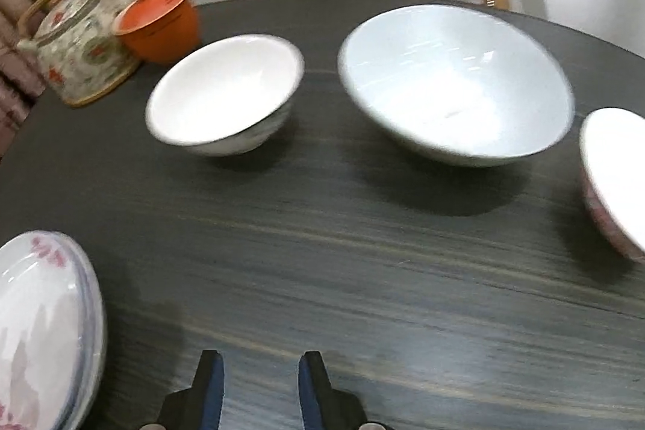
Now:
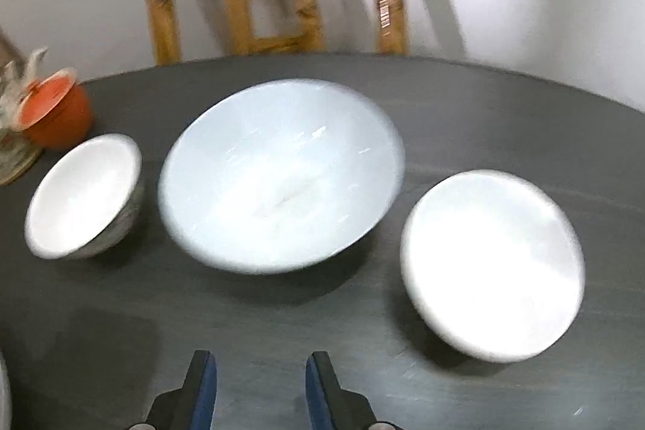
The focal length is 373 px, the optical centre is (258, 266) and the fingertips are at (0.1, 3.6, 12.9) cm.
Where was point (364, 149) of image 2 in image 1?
[535, 76]
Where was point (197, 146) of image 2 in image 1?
[373, 44]
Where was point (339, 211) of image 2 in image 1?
[519, 124]
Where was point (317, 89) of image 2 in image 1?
[481, 17]
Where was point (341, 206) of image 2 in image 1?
[520, 121]
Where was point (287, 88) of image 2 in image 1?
[451, 11]
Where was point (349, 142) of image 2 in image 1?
[519, 68]
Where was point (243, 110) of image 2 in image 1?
[410, 23]
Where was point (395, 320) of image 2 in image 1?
[559, 239]
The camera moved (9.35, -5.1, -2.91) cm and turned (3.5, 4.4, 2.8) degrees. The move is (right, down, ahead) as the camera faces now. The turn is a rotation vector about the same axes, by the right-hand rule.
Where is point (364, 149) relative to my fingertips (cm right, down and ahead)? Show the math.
In image 1: (535, 76)
Lens distortion: too large to triangulate
Depth ≈ 22.4 cm
Right of the camera ≈ 6.8 cm
Down from the camera ≈ -7.5 cm
Offset = (right, down, depth) - fingertips = (6.8, -7.5, 22.4) - (0.1, 3.6, 12.9) = (6.7, -11.1, 9.5) cm
Would closing now pinch that exact spot? no
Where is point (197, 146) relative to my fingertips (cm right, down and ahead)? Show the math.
In image 1: (373, 44)
Lens distortion: too large to triangulate
Depth ≈ 25.3 cm
Right of the camera ≈ -4.3 cm
Down from the camera ≈ -8.5 cm
Offset = (right, down, depth) - fingertips = (-4.3, -8.5, 25.3) - (0.1, 3.6, 12.9) = (-4.4, -12.1, 12.4) cm
Would closing now pinch that exact spot? no
